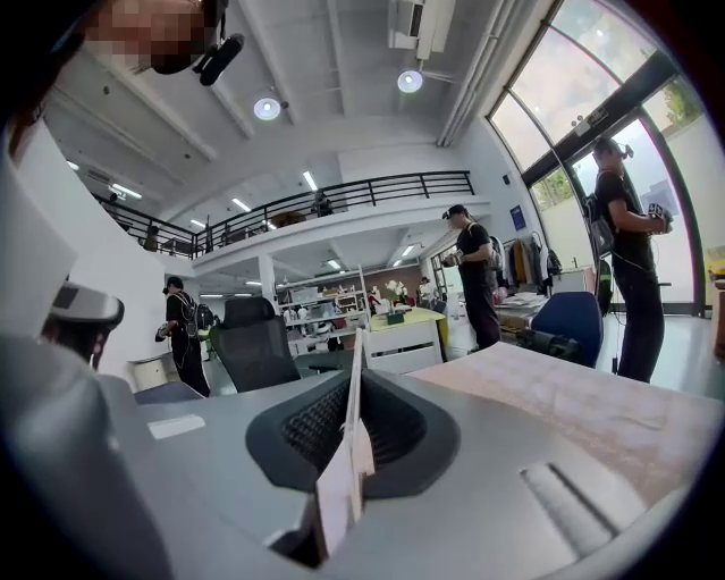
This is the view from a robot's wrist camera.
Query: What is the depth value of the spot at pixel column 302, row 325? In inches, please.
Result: 147.3 in
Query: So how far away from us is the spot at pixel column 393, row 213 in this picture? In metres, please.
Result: 3.333 m
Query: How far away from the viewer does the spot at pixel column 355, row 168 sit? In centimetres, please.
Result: 381.6 cm
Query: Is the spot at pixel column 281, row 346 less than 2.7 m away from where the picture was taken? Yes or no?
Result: yes
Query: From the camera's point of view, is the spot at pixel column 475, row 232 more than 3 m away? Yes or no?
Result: no
